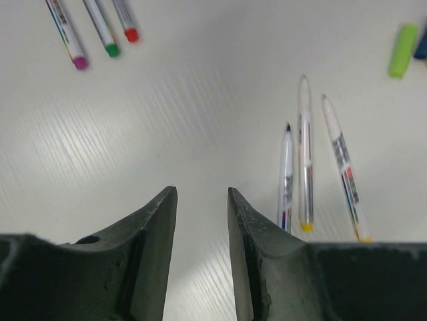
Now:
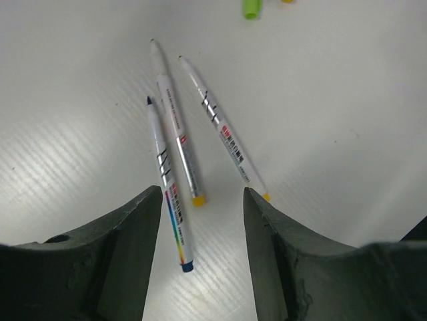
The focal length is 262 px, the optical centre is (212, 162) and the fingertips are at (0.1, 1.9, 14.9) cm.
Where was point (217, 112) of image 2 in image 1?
[345, 154]
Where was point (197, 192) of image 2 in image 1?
[311, 218]
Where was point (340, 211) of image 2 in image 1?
out of view
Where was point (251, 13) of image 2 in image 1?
[398, 73]
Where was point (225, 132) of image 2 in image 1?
[348, 172]
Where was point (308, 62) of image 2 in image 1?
out of view
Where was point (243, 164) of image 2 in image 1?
[356, 205]
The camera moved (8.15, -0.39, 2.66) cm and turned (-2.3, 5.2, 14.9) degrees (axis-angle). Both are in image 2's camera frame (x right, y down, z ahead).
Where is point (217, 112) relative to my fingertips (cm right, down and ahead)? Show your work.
Match in image 1: (345, 154)
Lens distortion: small
Corrected for the turn = (345, 154) rotated by (2.3, -5.2, -14.9) degrees = (310, 114)
Parallax in x = 310 − 217 = 93 px
Pixels from centre = 310 − 212 = 98 px
Depth = (focal length × move right − pixels from centre × move ahead) ÷ parallax = (262 × 8.15 − 98 × 2.66) ÷ 93 = (2135.3 − 260.68) ÷ 93 = 1874.62 ÷ 93 = 20.2 cm
Right of the camera = (x − centre x) × depth ÷ focal length = (217 − 212) × 20.2 ÷ 262 = 0.4 cm
Down from the camera = (y − centre y) × depth ÷ focal length = (112 − 162) × 20.2 ÷ 262 = -3.9 cm
From the fingertips = (right, down, depth) − fingertips = (0.4, -3.9, 20.2) − (0.1, 1.9, 14.9) = (0.3, -5.8, 5.3) cm
Between the fingers? no
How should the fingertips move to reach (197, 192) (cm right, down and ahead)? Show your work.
Match in image 1: (311, 218)
Lens distortion: small
Corrected for the turn = (311, 218) rotated by (2.3, -5.2, -14.9) degrees = (294, 182)
Parallax in x = 294 − 197 = 97 px
Pixels from centre = 294 − 212 = 82 px
Depth = (focal length × move right − pixels from centre × move ahead) ÷ parallax = (262 × 8.15 − 82 × 2.66) ÷ 97 = (2135.3 − 218.12) ÷ 97 = 1917.18 ÷ 97 = 19.8 cm
Right of the camera = (x − centre x) × depth ÷ focal length = (197 − 212) × 19.8 ÷ 262 = -1.1 cm
Down from the camera = (y − centre y) × depth ÷ focal length = (192 − 162) × 19.8 ÷ 262 = 2.3 cm
From the fingertips = (right, down, depth) − fingertips = (-1.1, 2.3, 19.8) − (0.1, 1.9, 14.9) = (-1.2, 0.4, 4.9) cm
Between the fingers? no
